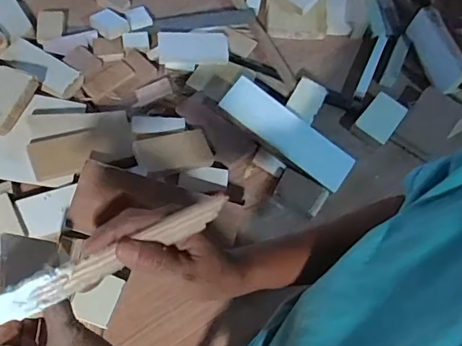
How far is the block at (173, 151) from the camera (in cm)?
63.2
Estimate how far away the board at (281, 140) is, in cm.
65.5
